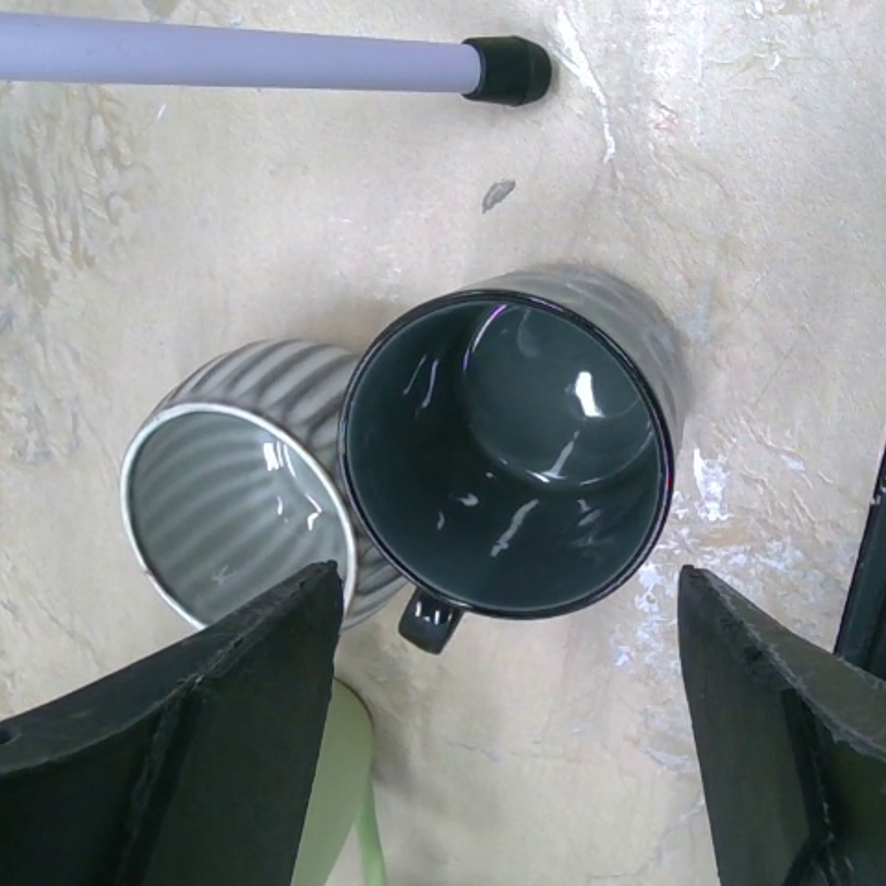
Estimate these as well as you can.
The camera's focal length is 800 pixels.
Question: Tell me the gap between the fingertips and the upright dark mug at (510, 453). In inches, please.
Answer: About 5.6 in.

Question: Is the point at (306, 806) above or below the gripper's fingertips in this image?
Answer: The point at (306, 806) appears below the gripper's fingertips in the image.

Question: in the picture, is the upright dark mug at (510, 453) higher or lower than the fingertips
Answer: The upright dark mug at (510, 453) is higher in the picture.

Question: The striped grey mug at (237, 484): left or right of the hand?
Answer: Left, as far as I can tell.

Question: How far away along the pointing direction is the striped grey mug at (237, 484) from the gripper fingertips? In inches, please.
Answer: 4.3 in forward.

